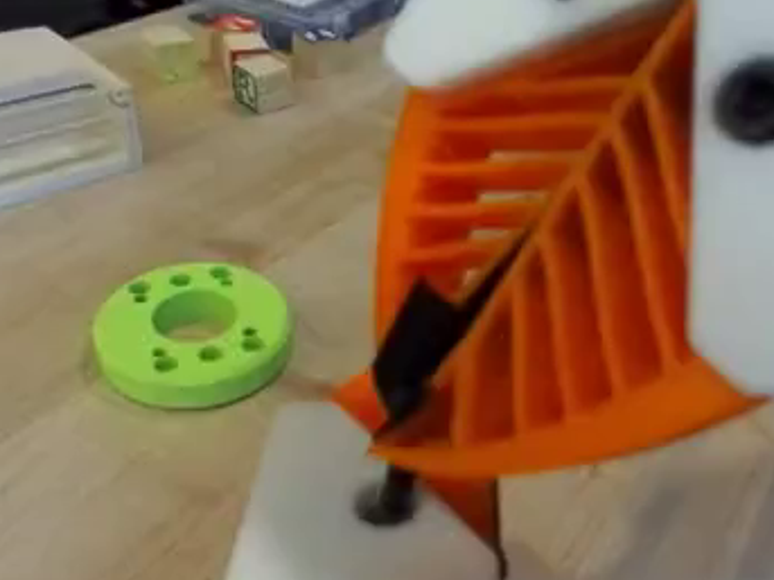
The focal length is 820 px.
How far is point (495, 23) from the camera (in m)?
0.146
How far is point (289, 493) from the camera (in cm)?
12.5
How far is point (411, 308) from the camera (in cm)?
15.7
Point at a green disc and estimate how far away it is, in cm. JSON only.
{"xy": [195, 323], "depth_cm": 40.5}
